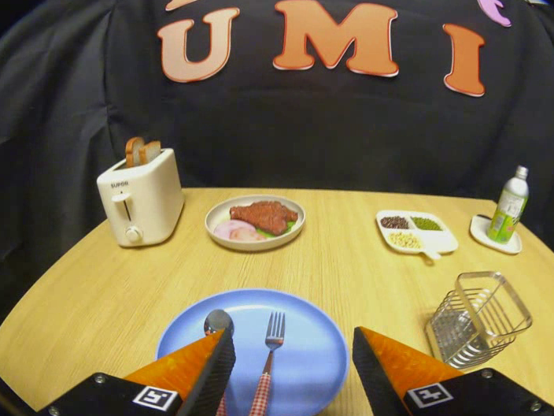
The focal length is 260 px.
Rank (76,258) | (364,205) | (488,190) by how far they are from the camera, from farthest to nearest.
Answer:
(488,190), (364,205), (76,258)

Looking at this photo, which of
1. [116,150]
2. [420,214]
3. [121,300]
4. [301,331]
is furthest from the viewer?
[116,150]

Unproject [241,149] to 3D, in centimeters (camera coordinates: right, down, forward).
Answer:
(-10.9, -20.9, 77.6)

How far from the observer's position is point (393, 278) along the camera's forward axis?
359mm

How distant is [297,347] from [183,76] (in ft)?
2.783

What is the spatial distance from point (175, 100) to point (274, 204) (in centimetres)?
54.1

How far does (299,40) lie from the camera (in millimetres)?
575

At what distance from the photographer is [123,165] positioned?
1.561 ft

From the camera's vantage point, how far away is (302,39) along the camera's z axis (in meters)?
0.573

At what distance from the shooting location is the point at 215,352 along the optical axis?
108mm

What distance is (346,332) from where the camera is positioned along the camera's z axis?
0.271m

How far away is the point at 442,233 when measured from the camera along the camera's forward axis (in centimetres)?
44.4

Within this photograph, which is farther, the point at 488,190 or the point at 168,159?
the point at 488,190

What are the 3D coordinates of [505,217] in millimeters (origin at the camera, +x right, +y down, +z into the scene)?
(466, 8, 375)

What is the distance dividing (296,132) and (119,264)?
59.4cm

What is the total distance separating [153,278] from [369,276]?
346mm

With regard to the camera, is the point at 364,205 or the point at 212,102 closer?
the point at 364,205

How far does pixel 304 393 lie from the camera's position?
188mm

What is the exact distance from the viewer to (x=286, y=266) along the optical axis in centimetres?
40.4

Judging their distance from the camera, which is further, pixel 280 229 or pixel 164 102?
pixel 164 102

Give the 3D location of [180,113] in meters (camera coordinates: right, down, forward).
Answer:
(-0.314, -0.356, 0.746)

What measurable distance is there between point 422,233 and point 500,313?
0.793 ft

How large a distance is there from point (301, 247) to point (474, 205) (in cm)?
58.5
